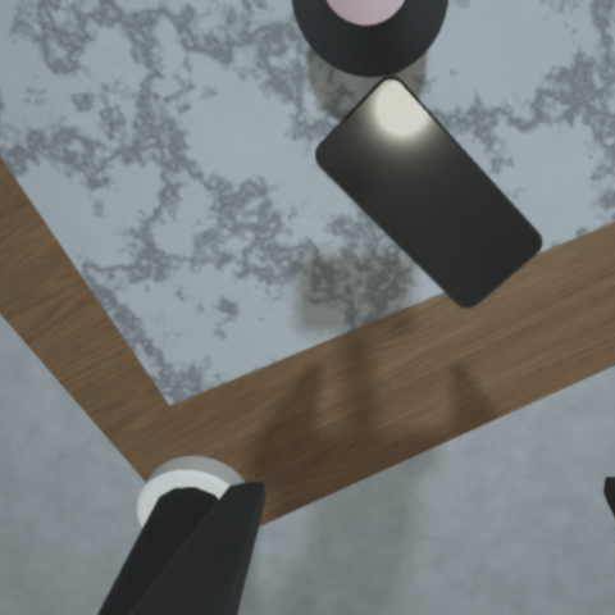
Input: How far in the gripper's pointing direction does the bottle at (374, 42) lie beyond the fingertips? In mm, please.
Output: 154 mm
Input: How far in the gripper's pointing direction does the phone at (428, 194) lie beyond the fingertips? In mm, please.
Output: 296 mm
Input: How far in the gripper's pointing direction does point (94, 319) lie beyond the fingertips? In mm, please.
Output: 310 mm
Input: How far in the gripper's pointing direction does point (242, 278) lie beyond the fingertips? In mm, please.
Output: 307 mm
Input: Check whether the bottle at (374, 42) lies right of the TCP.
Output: nope
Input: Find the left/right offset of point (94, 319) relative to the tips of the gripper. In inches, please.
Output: left 8.7 in
